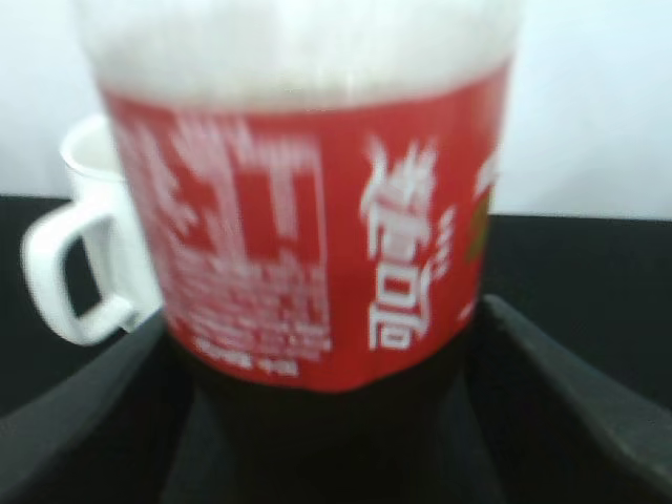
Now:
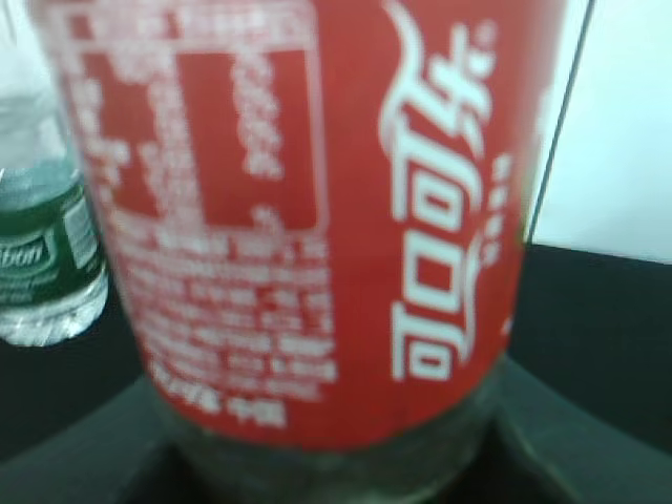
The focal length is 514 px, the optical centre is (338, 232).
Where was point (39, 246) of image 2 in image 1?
out of view
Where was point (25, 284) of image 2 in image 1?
out of view
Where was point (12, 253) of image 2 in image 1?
out of view
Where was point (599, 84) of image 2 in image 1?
[553, 16]
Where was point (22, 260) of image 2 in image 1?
out of view
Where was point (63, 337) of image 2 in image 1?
out of view
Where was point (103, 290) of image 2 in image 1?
out of view
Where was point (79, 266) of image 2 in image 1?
out of view
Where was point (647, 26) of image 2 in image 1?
out of view
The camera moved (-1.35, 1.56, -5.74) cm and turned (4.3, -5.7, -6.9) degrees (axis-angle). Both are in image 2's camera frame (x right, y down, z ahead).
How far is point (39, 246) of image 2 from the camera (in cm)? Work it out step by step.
In image 1: out of view, so can't triangulate
Depth by eye: about 23.7 cm
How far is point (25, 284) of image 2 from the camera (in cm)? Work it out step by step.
In image 1: out of view, so can't triangulate
Depth by eye: about 24.0 cm
